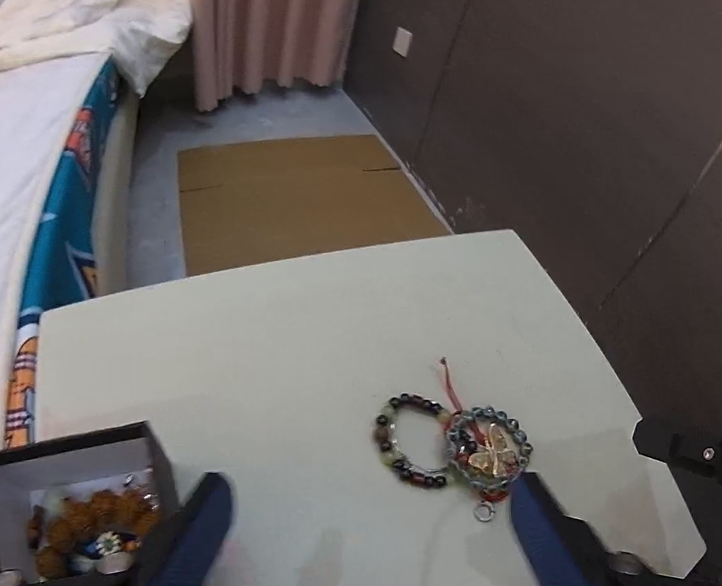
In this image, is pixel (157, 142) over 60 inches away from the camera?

no

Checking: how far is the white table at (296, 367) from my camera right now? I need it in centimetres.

roughly 27.1 centimetres

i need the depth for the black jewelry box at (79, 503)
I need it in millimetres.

roughly 160 millimetres

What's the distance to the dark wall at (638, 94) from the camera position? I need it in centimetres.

roughly 54.6 centimetres

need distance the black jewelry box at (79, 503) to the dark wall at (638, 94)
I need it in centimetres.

roughly 85.8 centimetres

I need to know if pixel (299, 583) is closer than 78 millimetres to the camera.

no

